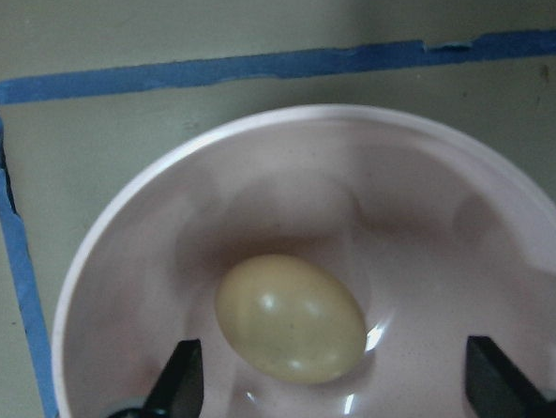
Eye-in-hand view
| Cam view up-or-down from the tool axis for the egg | up |
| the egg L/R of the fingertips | left |
